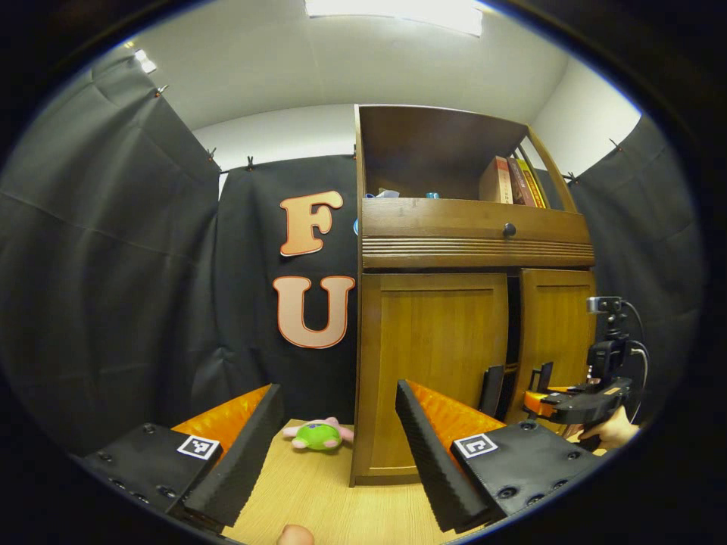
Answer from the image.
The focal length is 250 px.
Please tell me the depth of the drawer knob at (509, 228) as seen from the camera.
399 mm

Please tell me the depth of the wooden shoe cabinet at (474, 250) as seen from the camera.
415 mm

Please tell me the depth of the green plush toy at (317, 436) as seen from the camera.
567 mm

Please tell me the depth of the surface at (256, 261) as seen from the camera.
975 mm

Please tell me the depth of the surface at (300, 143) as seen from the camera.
1544 mm

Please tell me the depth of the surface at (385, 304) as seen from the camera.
416 mm

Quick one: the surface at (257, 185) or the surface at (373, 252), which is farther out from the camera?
the surface at (257, 185)

